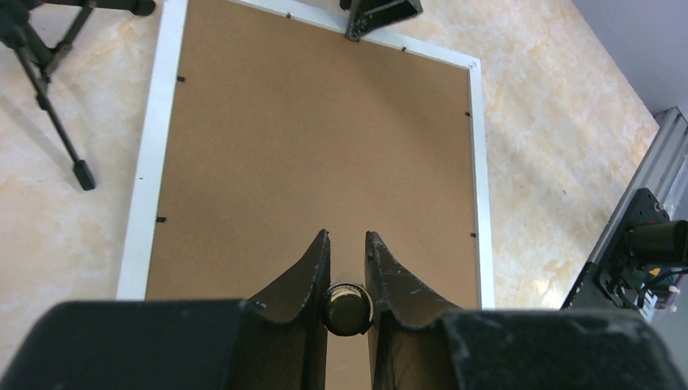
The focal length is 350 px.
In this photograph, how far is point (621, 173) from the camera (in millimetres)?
535

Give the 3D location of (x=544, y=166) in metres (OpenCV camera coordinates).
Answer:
(0.265, -0.039, 0.473)

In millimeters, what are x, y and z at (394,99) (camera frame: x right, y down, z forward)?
(49, -105, 385)

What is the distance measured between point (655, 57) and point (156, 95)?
77.7 cm

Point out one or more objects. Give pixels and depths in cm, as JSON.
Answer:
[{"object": "small tripod", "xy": [49, 106], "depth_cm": 23.0}, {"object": "board", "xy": [316, 138], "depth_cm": 34.6}]

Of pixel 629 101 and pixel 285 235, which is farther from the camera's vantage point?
pixel 629 101

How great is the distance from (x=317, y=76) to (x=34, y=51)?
8.69 inches

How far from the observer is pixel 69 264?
0.844 ft

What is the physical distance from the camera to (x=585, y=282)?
1.500ft

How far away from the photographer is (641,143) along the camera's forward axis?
1.874 feet

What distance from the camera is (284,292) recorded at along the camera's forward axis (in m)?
0.09

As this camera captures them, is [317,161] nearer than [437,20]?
Yes

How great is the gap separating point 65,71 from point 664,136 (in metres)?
0.84

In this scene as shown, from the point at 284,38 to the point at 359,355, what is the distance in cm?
31.6

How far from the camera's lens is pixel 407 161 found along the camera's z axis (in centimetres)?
37.6

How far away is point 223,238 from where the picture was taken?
300 millimetres

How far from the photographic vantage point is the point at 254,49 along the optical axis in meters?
0.34

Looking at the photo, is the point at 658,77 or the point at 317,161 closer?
the point at 317,161
